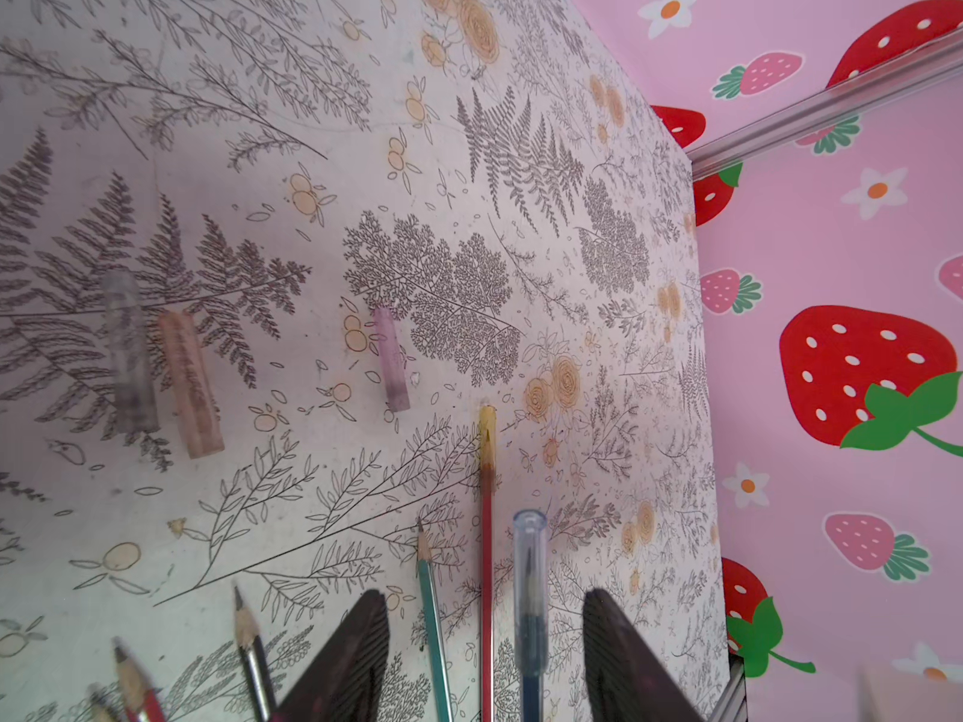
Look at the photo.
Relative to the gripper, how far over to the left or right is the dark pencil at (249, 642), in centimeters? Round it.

Best guess: 9 centimeters to the left.

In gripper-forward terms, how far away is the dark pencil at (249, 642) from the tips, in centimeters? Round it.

Close to 3 centimeters.

